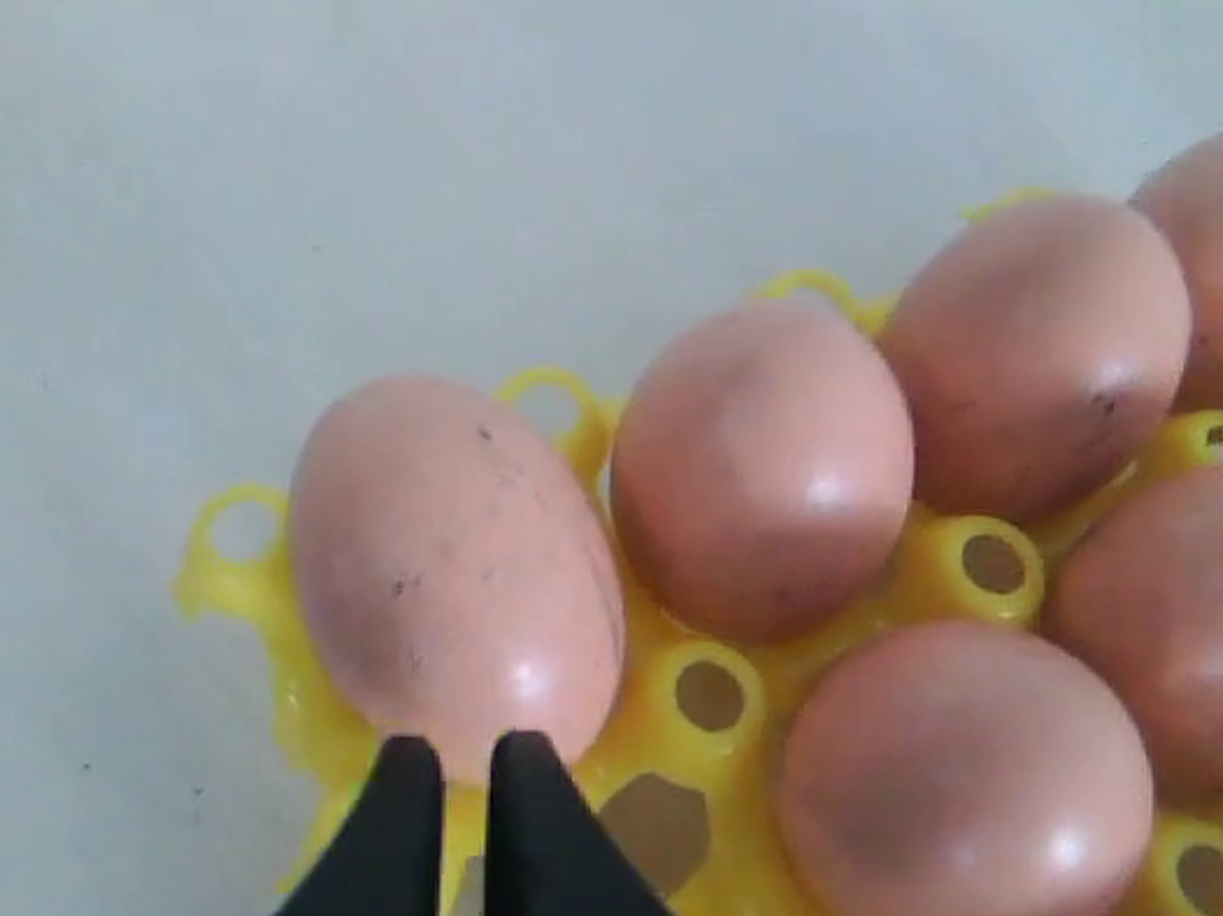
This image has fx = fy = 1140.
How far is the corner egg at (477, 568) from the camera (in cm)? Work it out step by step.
Actual span: about 4.3 cm
Opposite edges: (303, 615), (604, 535)
Span in the image = sqrt((604 - 303)^2 + (615 - 535)^2) = 311 px
Depth = focal length * actual span / span in the image = 1140 * 4.3 / 311 = 15.8 cm
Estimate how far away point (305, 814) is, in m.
0.195
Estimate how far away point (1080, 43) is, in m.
0.296
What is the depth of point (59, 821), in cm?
19.1
